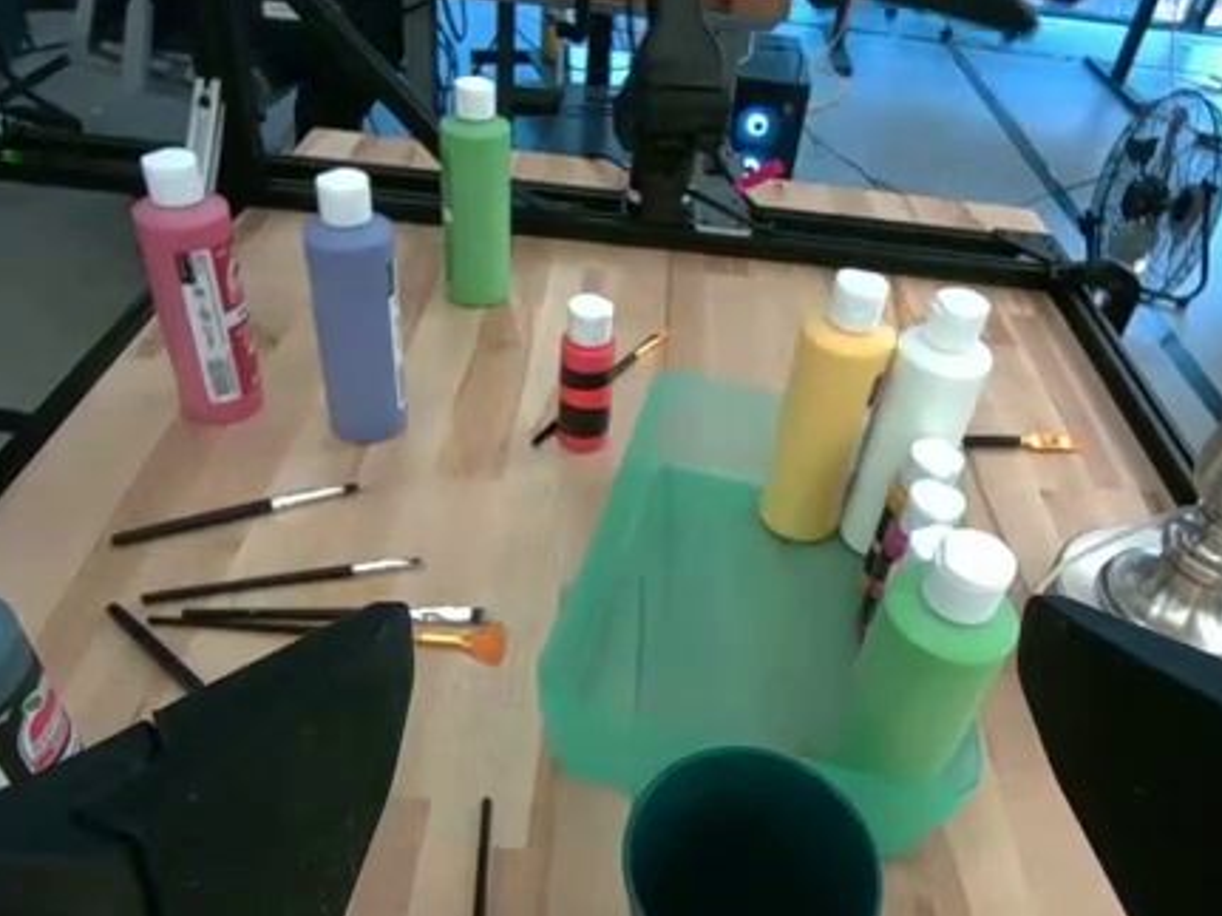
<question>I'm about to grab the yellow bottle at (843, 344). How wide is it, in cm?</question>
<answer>4.1</answer>
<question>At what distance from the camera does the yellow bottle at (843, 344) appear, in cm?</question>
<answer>46.2</answer>
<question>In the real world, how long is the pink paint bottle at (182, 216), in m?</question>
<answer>0.164</answer>
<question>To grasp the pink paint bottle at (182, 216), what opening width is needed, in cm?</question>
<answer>4.7</answer>
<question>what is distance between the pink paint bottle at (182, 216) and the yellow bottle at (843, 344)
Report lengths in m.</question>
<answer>0.360</answer>
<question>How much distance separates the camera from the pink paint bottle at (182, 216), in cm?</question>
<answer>49.5</answer>
